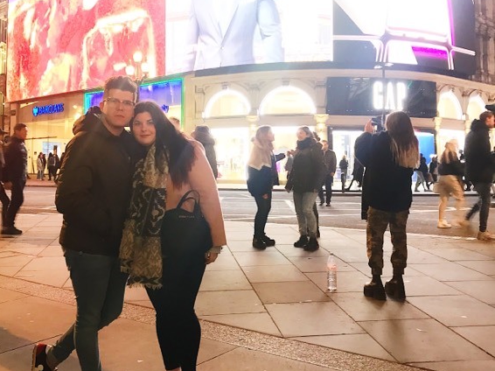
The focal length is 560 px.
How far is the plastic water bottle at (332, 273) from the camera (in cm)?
585.9
